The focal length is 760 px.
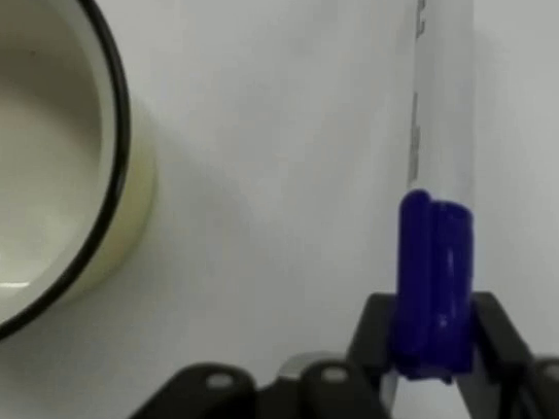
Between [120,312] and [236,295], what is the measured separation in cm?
3.7

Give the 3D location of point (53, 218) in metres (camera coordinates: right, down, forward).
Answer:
(-0.070, 0.003, 0.234)

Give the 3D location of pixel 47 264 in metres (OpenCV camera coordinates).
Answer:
(-0.071, 0.017, 0.232)

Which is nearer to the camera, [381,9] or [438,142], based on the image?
[438,142]

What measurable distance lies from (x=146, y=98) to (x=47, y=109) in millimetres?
31

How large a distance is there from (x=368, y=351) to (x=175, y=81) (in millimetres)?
130

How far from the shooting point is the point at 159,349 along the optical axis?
0.24 m

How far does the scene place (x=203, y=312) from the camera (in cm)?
23.8

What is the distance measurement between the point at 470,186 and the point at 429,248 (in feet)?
0.07

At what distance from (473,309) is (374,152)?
9.6 centimetres

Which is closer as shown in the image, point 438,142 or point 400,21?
point 438,142

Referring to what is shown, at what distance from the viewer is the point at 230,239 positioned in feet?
0.79

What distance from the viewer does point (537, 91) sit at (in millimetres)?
246

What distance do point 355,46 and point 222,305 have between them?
93mm

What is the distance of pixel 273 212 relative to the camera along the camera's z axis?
0.24 metres

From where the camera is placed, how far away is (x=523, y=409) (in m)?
0.12

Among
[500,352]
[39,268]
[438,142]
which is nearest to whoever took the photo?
[500,352]

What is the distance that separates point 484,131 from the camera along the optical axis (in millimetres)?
245

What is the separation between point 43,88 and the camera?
23.9 centimetres

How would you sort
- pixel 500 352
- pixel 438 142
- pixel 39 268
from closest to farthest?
pixel 500 352 → pixel 438 142 → pixel 39 268

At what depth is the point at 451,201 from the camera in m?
0.17

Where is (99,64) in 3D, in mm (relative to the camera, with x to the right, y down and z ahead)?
(-36, -29, 155)

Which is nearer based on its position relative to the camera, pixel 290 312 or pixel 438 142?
pixel 438 142
